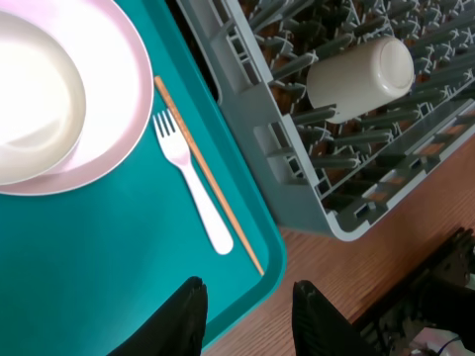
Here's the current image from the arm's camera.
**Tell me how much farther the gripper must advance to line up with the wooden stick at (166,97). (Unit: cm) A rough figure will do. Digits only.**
24

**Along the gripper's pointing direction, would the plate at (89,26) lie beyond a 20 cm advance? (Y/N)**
Y

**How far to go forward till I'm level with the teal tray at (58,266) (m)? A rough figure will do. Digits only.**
0.15

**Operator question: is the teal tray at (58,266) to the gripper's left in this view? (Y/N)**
Y

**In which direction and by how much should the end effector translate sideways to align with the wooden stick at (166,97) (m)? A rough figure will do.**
left by 0.08

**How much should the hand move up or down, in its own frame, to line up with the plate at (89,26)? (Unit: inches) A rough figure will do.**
up by 3

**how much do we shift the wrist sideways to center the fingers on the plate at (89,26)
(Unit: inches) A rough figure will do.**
left by 6

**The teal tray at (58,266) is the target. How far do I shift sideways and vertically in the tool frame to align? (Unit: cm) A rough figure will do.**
left by 17 / down by 12

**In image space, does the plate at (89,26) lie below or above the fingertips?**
above

